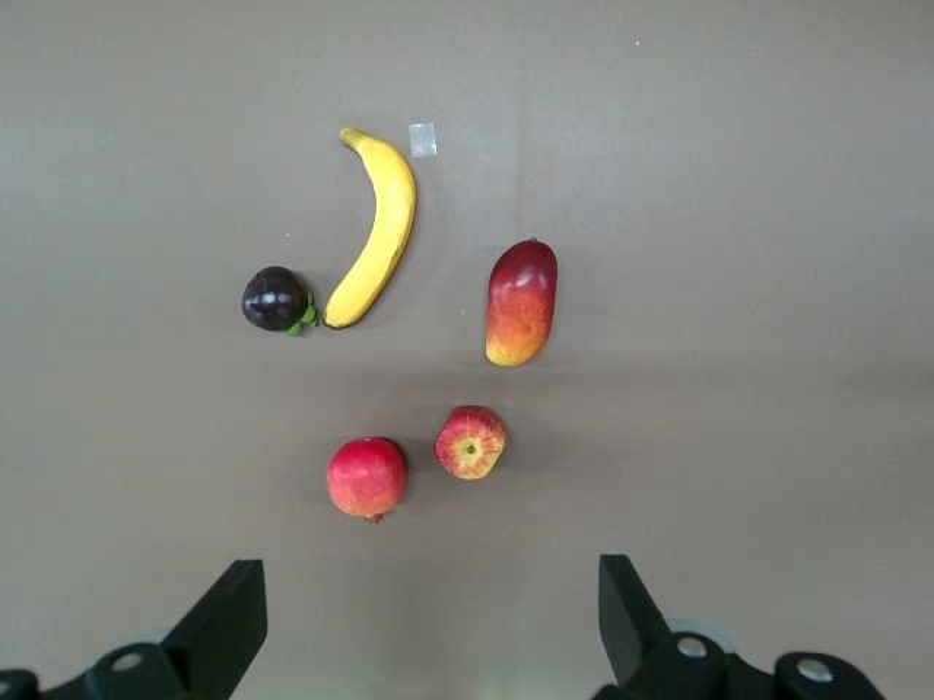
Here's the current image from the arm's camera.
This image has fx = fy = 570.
Prompt: Could you estimate how far the banana is from the gripper's fingertips in each direction? Please give signed x, y, z in centimetres, where the axes are x right, y down, z forward.
Response: (-9.7, -12.4, 37.4)

Prompt: Suppose the fingertips of the gripper sit at the origin. Along the camera axes, x right, y down, z forward, where is the apple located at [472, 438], in centimetres?
Response: (1.1, 1.6, 37.6)

